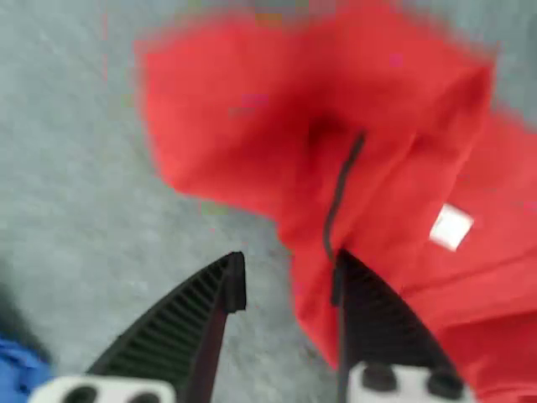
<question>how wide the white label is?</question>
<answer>1.6 centimeters.</answer>
